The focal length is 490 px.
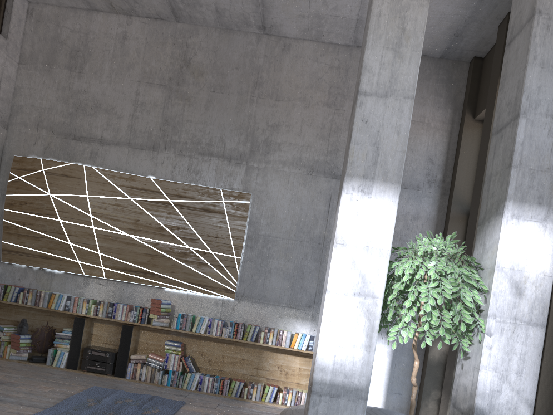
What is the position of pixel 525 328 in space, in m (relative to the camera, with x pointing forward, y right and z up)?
(3.32, 1.74, -0.84)

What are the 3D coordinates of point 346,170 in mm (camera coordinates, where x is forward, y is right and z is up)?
(3567, 500, 257)

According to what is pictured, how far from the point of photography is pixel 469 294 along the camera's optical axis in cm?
330

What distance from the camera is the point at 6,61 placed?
7.25 meters

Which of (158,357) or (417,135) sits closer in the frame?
(158,357)

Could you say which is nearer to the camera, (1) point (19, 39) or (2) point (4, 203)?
(2) point (4, 203)

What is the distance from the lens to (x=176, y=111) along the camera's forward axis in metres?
7.30

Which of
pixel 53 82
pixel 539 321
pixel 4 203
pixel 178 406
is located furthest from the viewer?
pixel 53 82

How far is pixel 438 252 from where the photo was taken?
3.50 metres

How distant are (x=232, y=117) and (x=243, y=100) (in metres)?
0.29

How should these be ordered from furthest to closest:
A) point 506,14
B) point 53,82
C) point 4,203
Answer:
point 53,82, point 4,203, point 506,14

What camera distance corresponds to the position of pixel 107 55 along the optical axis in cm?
748

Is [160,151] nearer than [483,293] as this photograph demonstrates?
No

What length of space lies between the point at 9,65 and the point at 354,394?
22.3ft

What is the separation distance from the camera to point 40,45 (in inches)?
297

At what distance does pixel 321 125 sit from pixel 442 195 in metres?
1.97

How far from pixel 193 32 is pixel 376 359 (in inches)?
210

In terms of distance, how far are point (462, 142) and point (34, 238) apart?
607 centimetres

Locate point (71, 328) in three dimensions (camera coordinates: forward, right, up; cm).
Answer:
(667, -287, -169)

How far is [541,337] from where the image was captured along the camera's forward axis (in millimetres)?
3299

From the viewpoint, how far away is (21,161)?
7047mm

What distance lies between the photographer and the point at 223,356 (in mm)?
6663

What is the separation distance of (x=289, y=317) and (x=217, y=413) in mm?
1771
